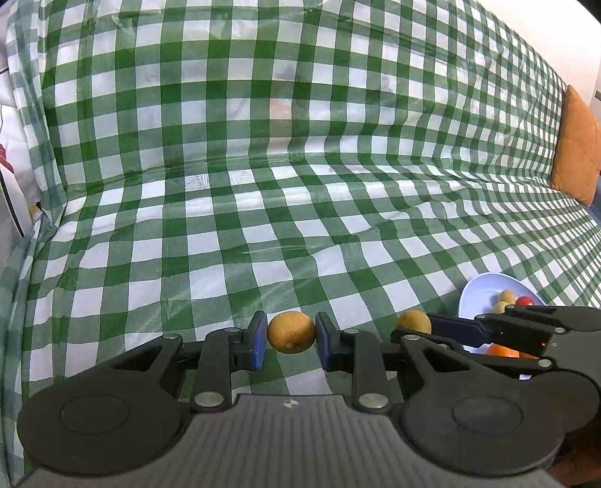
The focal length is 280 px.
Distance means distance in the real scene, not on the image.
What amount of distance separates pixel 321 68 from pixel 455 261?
0.323m

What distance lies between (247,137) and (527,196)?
27.08 inches

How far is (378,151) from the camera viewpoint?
1.490 feet

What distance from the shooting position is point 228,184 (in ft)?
1.176

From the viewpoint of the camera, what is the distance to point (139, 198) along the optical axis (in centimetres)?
32.0

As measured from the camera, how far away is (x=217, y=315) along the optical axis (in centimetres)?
22.4

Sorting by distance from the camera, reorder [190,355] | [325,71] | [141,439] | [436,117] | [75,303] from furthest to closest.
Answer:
[436,117], [325,71], [75,303], [190,355], [141,439]

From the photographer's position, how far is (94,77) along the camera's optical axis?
0.757ft

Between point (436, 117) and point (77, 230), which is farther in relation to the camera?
point (436, 117)

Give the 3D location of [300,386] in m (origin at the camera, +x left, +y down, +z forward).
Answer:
(-0.006, 0.105, 0.198)

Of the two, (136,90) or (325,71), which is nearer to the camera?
(136,90)

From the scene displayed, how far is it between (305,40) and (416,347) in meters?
0.387

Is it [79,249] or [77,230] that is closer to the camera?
[79,249]

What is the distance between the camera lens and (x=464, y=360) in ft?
0.236

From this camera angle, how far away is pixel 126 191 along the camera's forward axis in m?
0.324

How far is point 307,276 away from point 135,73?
32.3cm

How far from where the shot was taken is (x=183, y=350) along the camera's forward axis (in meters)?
0.091

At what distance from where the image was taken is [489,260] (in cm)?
32.4

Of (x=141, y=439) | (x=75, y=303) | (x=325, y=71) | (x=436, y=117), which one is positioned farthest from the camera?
(x=436, y=117)

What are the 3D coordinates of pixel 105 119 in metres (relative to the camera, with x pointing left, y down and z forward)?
(0.241, -0.169, 0.270)

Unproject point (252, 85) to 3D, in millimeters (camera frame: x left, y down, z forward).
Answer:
(54, -222, 326)

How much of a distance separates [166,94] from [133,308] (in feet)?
0.867

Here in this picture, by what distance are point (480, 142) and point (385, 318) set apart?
528mm
